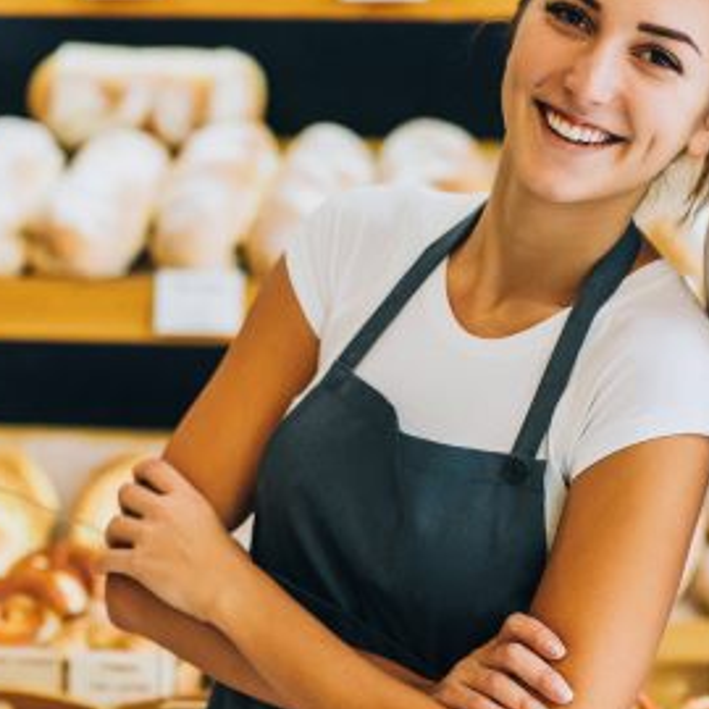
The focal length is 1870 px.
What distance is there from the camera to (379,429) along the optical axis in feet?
4.90

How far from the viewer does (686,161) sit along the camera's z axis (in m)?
1.54

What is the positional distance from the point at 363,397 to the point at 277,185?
142cm

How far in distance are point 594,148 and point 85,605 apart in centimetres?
130

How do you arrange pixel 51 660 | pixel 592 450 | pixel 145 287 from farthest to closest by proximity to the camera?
pixel 145 287 → pixel 51 660 → pixel 592 450

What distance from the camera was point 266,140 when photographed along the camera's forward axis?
3.02 meters

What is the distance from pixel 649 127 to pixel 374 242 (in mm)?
294

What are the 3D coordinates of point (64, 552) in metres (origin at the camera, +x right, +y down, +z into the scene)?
(-0.39, 0.27, 2.58)

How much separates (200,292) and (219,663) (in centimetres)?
133

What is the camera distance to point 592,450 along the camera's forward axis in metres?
1.38

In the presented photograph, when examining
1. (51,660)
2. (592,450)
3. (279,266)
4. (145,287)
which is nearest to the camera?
(592,450)

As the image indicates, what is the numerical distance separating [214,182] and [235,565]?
1.47 metres

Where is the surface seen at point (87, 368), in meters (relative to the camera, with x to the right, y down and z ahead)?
(-0.48, 0.03, 3.41)

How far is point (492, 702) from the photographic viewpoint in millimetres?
1316

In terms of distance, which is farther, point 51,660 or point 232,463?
point 51,660

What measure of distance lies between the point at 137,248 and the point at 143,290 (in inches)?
5.3

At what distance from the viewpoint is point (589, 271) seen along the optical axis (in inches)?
59.0

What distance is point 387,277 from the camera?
1597mm

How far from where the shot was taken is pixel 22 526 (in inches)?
117

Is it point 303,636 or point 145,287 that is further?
point 145,287

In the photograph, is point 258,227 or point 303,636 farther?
point 258,227

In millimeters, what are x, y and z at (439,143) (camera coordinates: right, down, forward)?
(134, -331, 2941)

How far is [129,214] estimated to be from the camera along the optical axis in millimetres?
2861
